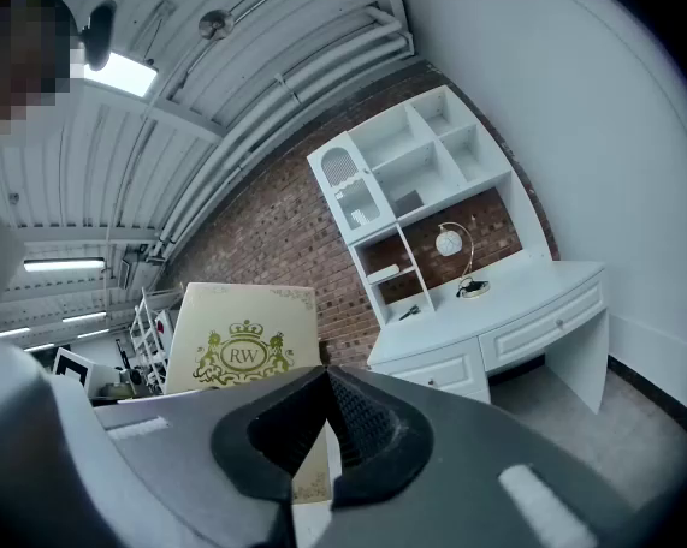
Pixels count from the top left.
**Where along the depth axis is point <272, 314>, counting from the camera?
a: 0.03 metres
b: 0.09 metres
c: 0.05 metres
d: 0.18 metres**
d

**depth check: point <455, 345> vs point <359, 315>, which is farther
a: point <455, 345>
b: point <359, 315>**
b

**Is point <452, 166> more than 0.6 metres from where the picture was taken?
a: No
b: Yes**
b

